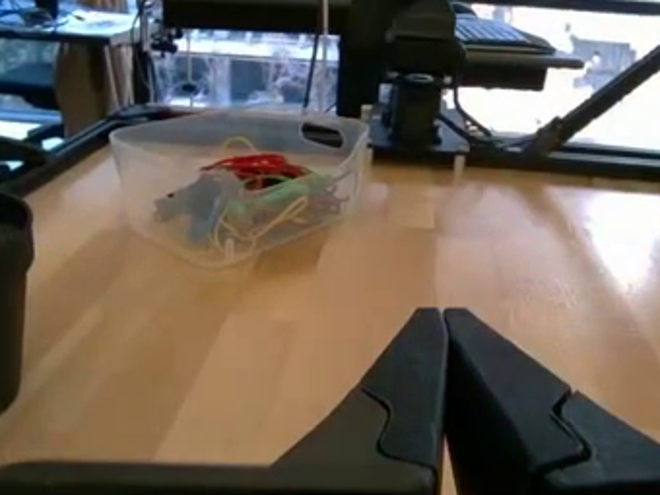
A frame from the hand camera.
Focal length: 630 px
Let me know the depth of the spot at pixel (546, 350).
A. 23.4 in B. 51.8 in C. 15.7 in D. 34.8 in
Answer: C
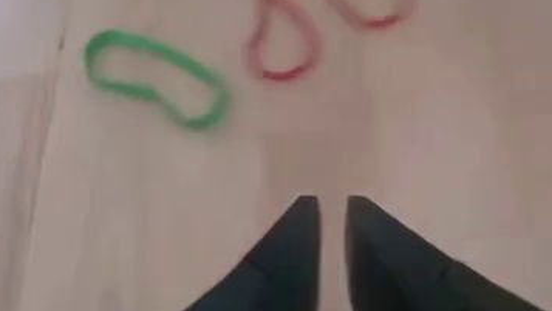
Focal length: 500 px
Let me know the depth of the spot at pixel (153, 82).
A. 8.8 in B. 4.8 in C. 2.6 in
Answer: A
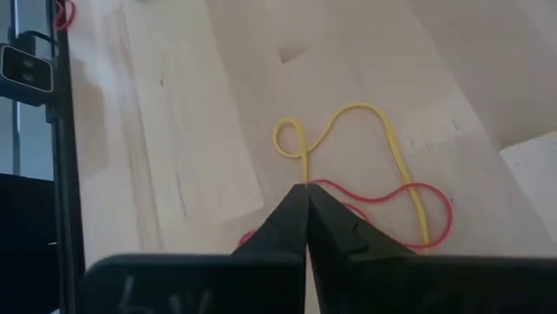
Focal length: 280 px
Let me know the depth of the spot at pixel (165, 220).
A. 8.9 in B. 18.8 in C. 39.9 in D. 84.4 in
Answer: A
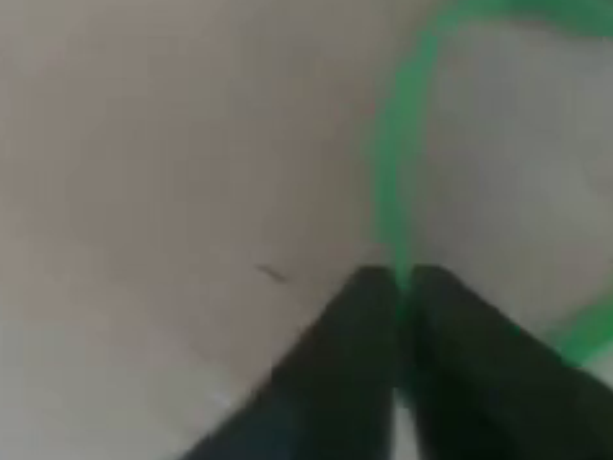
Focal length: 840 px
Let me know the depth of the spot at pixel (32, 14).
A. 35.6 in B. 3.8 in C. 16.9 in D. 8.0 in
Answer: B
